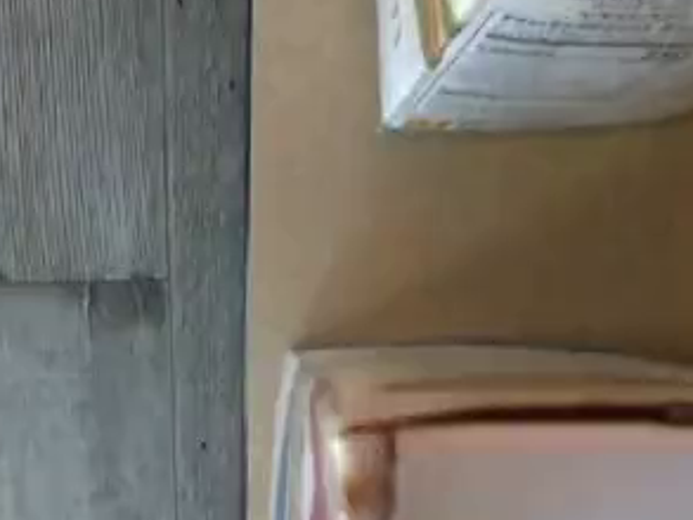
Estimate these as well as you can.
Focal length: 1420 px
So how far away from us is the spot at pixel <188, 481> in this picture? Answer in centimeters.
39.0 centimeters.

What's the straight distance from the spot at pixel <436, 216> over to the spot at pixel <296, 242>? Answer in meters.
0.031 meters.

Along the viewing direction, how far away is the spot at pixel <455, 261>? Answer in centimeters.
31.4 centimeters.

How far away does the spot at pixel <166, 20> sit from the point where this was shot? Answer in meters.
0.397 meters.

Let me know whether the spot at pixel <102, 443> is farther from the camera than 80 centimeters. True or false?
False.

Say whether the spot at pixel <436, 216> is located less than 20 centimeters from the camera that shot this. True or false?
False.

